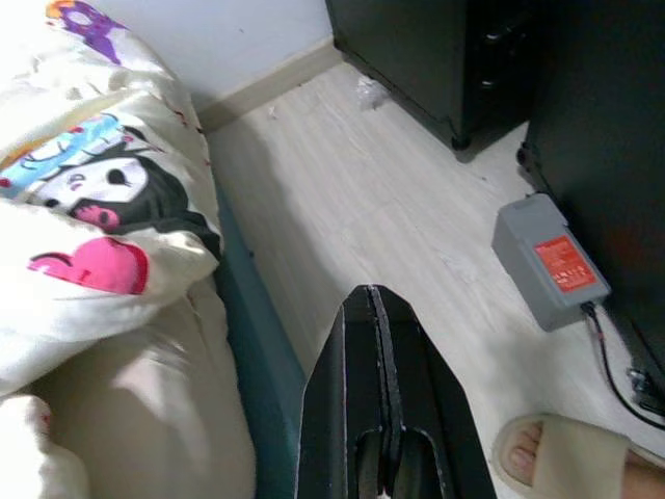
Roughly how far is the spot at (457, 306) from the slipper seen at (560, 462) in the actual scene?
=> about 265mm
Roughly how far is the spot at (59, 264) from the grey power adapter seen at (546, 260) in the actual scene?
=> about 593mm
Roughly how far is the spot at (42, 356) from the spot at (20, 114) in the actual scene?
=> about 359mm
